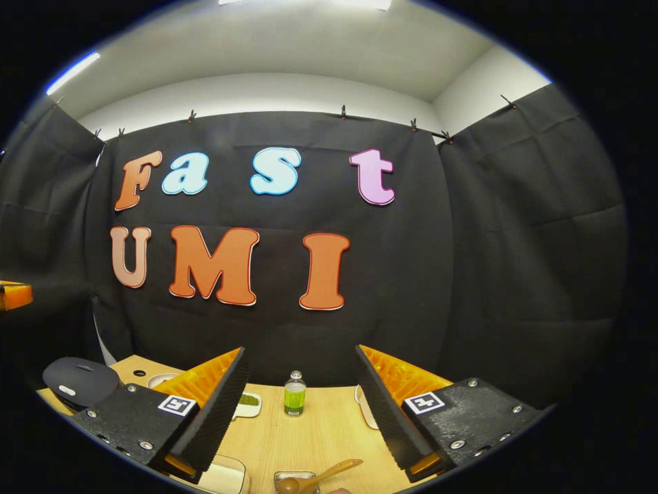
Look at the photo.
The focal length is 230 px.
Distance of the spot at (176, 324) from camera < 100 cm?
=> Yep
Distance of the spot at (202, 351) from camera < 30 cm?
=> Nope
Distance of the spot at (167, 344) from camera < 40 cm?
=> Nope
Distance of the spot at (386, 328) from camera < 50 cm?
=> Nope
